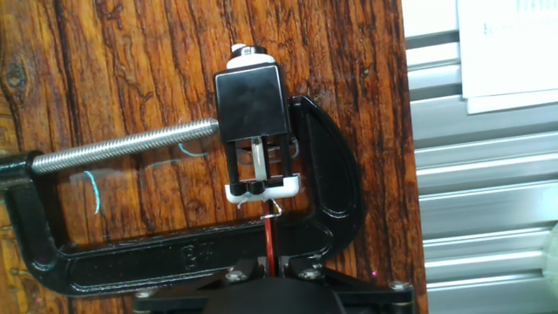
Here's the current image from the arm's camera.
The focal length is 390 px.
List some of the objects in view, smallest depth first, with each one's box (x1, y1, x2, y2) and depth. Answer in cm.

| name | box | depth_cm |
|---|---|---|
| black and white device | [214, 44, 301, 204] | 24.0 |
| white paper sheet | [458, 0, 558, 107] | 29.9 |
| black C-clamp | [0, 96, 364, 296] | 34.1 |

